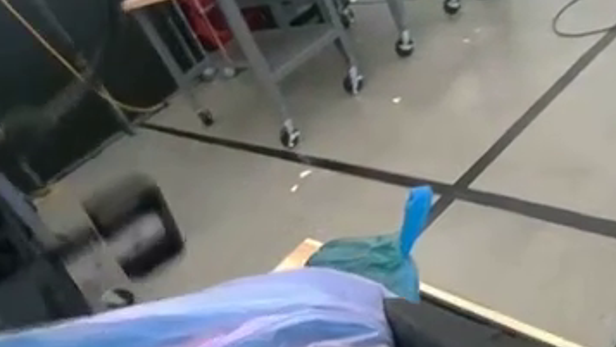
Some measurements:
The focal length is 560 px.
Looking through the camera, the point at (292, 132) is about 3.25 m away.
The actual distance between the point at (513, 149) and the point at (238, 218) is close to 1.35 m.
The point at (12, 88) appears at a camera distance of 4.34 m.
